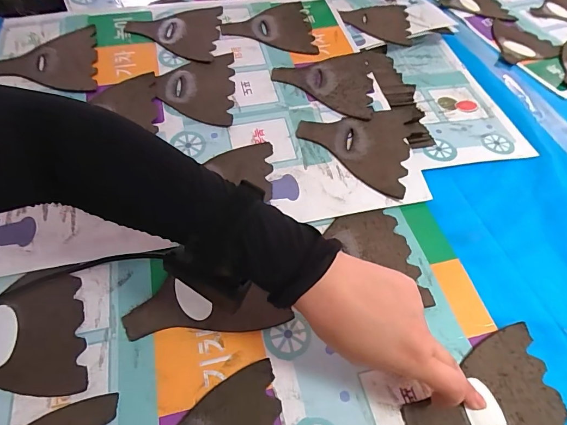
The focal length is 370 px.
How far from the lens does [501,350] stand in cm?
31.2

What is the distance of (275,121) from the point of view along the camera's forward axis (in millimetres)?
423

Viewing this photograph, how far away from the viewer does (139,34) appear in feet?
1.578

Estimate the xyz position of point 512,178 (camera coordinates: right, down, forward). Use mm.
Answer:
(263, -40, 429)

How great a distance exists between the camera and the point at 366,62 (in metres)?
0.483

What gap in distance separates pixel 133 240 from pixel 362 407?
9.71 inches

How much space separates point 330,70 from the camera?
47.0 centimetres

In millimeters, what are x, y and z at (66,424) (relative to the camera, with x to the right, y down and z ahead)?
(-155, 151, 258)

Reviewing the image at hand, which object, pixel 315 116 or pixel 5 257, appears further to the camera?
pixel 315 116

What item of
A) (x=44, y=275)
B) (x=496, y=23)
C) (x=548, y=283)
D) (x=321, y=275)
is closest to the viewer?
(x=321, y=275)

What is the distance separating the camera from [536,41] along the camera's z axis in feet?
1.995

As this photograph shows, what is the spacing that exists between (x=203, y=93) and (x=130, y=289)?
0.785 feet

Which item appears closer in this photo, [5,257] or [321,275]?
[321,275]

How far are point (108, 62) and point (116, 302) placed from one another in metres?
0.312

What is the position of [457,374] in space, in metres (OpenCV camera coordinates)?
(0.118, 0.110, 0.251)

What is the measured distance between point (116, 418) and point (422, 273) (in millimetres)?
282

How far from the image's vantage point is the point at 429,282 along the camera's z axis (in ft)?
1.139

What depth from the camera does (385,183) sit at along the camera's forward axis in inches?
15.61

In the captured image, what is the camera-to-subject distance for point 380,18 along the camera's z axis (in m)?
0.562

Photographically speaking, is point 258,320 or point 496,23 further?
point 496,23

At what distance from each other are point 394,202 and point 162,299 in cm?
24.9

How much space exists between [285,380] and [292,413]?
0.024 metres

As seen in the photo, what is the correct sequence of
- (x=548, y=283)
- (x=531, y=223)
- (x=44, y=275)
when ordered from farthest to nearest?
(x=531, y=223) > (x=548, y=283) > (x=44, y=275)
